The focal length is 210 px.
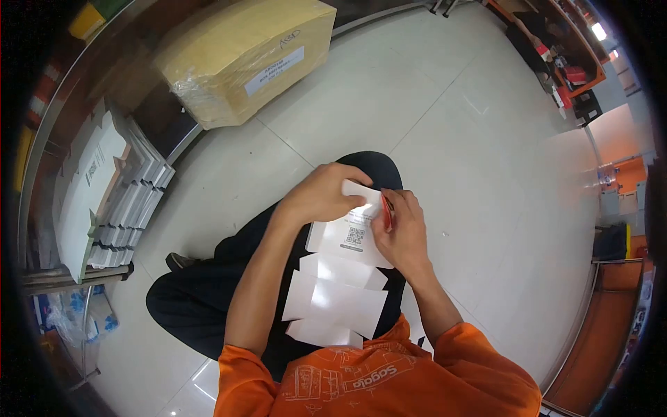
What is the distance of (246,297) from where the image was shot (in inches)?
9.39

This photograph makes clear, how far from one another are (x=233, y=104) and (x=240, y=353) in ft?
1.394

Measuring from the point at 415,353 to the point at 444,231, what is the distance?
38.8 centimetres

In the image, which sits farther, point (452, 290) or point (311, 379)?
point (452, 290)

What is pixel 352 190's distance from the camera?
35.3 cm

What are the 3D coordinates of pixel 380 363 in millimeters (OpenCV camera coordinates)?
(73, 257, 285)

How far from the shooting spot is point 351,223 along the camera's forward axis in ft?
1.187

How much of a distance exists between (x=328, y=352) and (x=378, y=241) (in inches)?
8.83

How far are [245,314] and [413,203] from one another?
0.290 meters

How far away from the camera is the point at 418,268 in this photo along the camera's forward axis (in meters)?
0.288

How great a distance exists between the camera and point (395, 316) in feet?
1.357

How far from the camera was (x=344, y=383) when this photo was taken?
0.881ft

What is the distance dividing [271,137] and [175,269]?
43.3 centimetres

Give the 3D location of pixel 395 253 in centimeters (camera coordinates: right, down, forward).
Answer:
(8.3, 6.0, 29.2)

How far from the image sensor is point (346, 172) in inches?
11.71

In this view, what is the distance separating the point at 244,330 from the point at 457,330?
337mm

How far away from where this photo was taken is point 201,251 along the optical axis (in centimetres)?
45.0

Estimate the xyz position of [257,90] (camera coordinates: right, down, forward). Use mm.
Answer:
(-166, -248, 367)

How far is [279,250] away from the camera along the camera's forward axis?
0.245 meters
